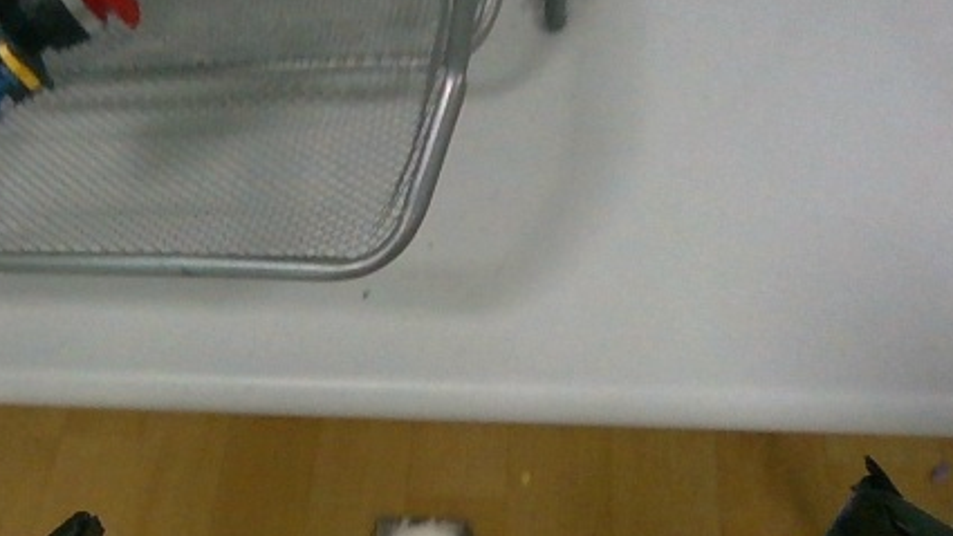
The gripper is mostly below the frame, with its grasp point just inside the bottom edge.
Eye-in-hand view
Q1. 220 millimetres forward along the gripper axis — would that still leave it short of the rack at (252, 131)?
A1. Yep

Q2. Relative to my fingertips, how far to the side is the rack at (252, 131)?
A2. Left: 56 millimetres

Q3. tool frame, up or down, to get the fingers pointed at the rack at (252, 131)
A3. Down

